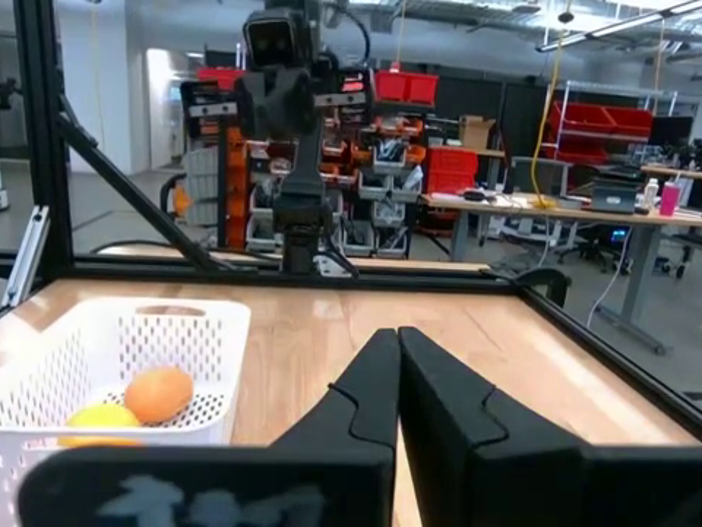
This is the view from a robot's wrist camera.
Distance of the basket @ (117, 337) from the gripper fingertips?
~15.3 inches
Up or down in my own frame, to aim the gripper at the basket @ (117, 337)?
down
